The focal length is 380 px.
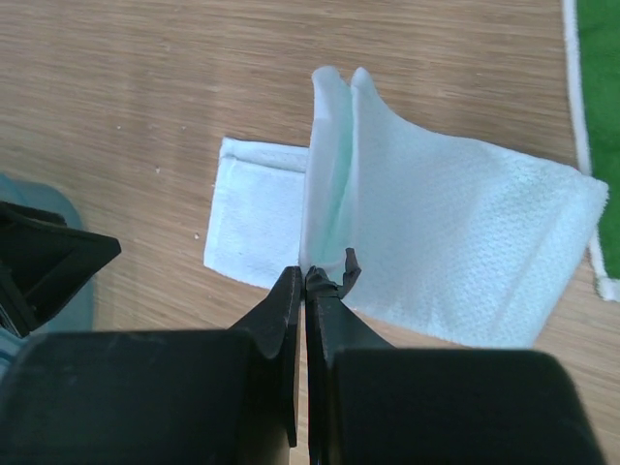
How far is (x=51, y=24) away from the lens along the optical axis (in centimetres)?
39.0

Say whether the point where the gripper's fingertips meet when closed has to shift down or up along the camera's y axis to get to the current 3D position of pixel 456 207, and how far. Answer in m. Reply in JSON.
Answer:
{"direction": "up", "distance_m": 0.035}

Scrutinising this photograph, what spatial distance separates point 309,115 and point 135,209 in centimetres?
21.4

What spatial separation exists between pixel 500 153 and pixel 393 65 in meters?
0.098

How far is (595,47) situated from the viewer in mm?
225

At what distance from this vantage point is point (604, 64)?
22.5cm

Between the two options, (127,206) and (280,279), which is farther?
(127,206)

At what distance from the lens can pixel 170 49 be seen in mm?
342

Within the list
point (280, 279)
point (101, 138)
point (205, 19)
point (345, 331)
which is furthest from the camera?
point (101, 138)

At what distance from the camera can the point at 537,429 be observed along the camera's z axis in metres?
0.030

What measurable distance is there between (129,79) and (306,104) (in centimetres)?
18.9

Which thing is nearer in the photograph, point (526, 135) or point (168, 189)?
point (526, 135)

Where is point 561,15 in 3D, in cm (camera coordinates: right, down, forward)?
(15.4, -13.3, 23.1)

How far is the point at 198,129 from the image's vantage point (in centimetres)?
34.5

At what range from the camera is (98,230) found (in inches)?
16.45

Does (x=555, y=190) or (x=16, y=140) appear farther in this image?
(x=16, y=140)

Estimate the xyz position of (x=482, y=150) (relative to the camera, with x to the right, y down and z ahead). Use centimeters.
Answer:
(11.3, -5.4, 24.9)

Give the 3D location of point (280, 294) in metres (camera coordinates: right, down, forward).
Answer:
(-0.009, 0.019, 0.114)

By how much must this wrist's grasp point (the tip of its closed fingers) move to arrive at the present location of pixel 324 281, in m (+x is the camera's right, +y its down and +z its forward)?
(0.007, -0.001, -0.020)

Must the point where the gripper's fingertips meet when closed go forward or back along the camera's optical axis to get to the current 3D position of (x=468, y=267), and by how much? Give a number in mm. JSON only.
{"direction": "forward", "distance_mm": 113}

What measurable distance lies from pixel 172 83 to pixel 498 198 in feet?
0.959

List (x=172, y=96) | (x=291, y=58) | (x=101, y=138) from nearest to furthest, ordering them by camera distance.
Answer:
(x=291, y=58)
(x=172, y=96)
(x=101, y=138)

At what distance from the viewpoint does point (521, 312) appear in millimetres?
256

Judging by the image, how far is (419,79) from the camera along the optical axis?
0.878 ft

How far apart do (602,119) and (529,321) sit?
0.136 metres

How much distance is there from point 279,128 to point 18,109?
33.6 cm

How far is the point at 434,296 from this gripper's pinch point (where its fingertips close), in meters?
0.156
